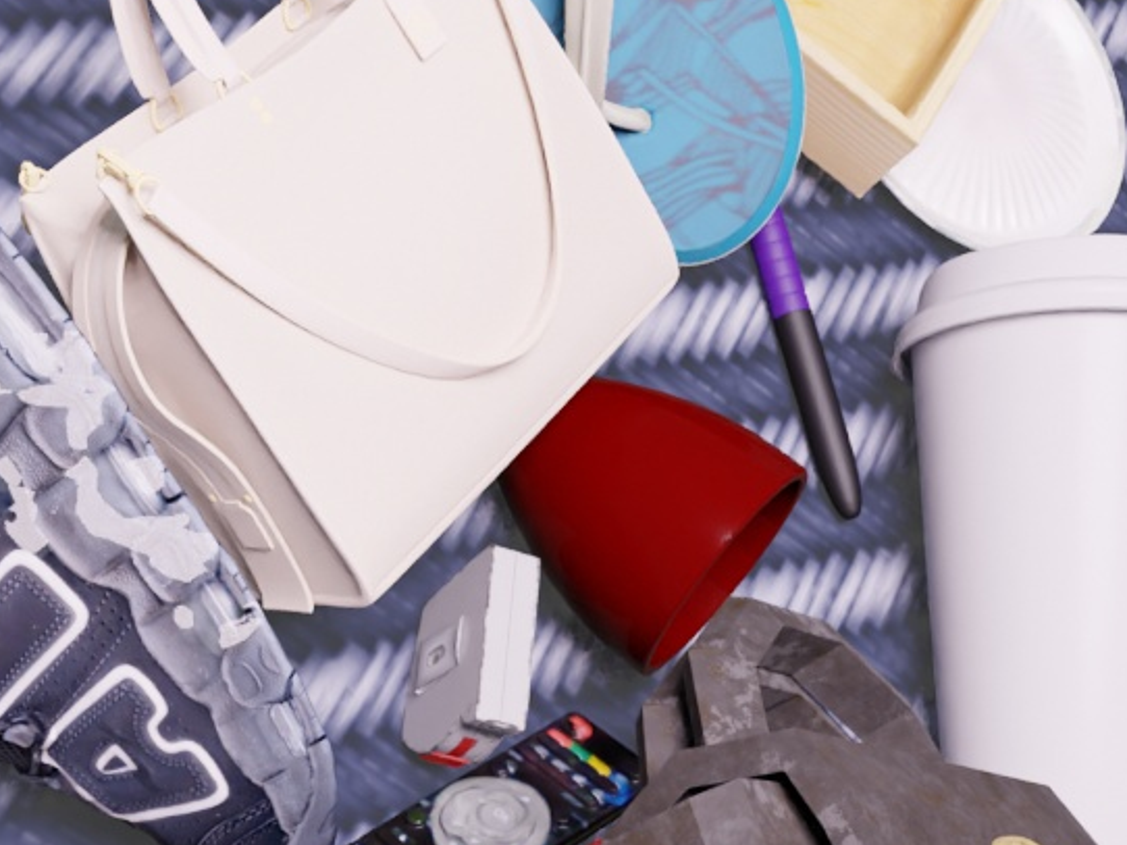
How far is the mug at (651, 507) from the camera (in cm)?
65.3
